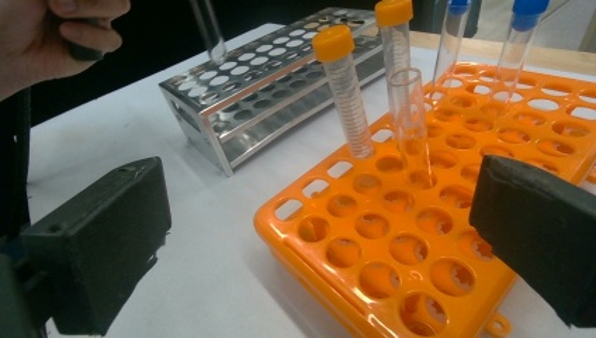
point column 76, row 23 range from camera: 243 mm
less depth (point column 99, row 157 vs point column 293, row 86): point column 293, row 86
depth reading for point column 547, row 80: 231 mm
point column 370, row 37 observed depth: 345 mm
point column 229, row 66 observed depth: 306 mm
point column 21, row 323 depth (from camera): 45 mm
